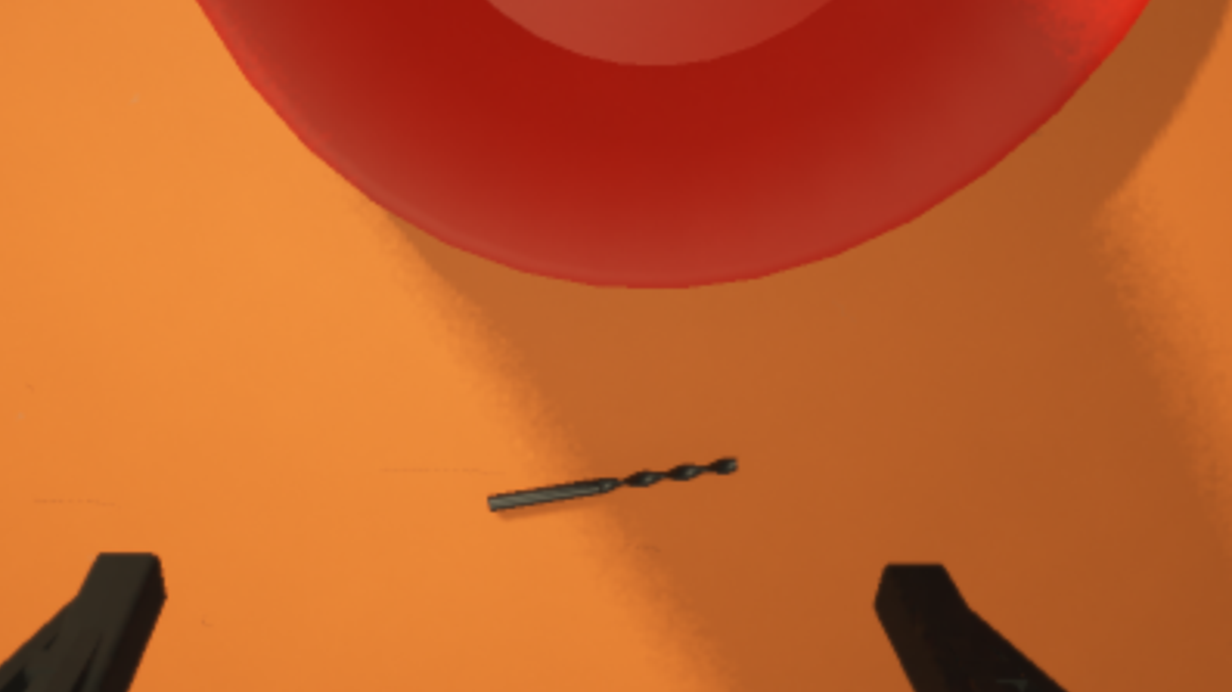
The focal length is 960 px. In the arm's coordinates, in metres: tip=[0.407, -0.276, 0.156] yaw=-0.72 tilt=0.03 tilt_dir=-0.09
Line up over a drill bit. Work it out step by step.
Drill bit: at (606, 485)
Where the gripper would land: (499, 308)
Offset right in the image: about 0.022 m
Offset up in the image: about -0.038 m
Image right, in the arm's axes = (cos(yaw), sin(yaw)) = (cos(-0.72), sin(-0.72)) = (0.752, -0.659)
Image up, in the arm's axes = (-sin(yaw), cos(yaw)) = (0.659, 0.752)
Move = offset right * image right + offset up * image up = 0.022 * (0.752, -0.659) + (-0.038) * (0.659, 0.752) = (-0.008, -0.043) m
New position = tip + move = (0.407, -0.276) + (-0.008, -0.043) = (0.399, -0.319) m
Length of the move = sqrt((-0.008)^2 + (-0.043)^2) = 0.044 m
Lined up before the move (within 0.02 m)? 0.044 >= 0.02, so no
